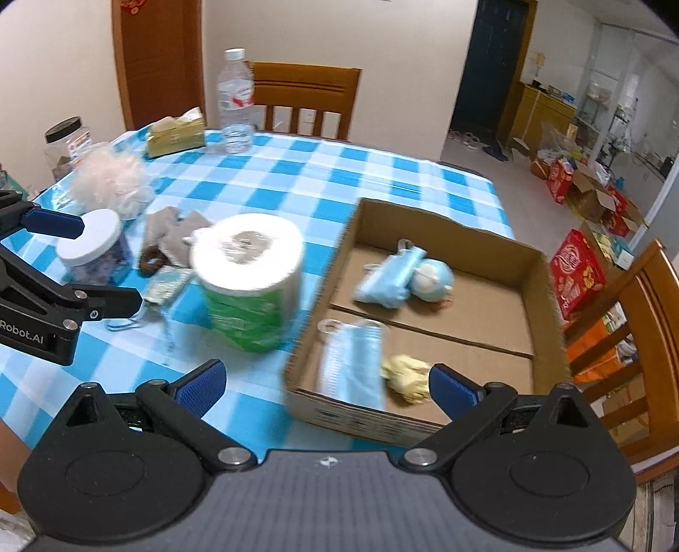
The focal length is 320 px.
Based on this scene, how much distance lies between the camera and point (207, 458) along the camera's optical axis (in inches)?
2.16

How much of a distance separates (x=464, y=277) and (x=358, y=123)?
6.522ft

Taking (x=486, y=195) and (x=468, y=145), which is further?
(x=468, y=145)

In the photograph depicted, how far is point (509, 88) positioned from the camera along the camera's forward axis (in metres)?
2.798

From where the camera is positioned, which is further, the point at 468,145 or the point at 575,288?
the point at 468,145

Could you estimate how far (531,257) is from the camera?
1.183ft

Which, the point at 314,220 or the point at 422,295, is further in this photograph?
the point at 314,220

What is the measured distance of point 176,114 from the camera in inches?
75.70

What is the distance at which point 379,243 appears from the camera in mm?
414

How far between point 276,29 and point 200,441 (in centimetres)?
233.6

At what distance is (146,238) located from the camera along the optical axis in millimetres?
393

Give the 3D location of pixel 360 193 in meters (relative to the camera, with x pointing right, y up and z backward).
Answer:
(0.053, 0.171, -0.531)

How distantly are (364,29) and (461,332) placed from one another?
2.045 m

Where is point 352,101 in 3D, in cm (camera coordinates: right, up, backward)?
(7.1, 59.6, -86.0)

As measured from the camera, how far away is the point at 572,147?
2625 mm

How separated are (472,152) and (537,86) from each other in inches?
56.44

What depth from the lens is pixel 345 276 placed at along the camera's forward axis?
374 mm

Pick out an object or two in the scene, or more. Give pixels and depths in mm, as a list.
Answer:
- yellow cloth (405, 374): 275 mm
- white-lidded jar (95, 246): 300 mm
- box (547, 298): 314 mm
- small blue-white plush (433, 275): 323 mm
